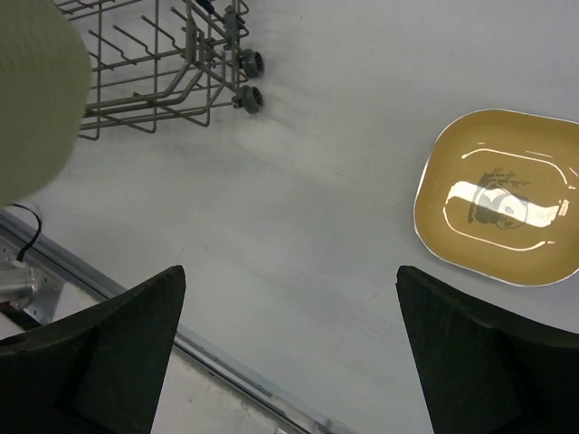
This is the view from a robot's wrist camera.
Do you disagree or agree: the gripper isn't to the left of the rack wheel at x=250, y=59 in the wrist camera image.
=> agree
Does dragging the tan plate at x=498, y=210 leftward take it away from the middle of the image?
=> no
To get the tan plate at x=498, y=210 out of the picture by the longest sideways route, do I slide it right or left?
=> left
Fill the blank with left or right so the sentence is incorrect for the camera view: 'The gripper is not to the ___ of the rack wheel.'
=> right
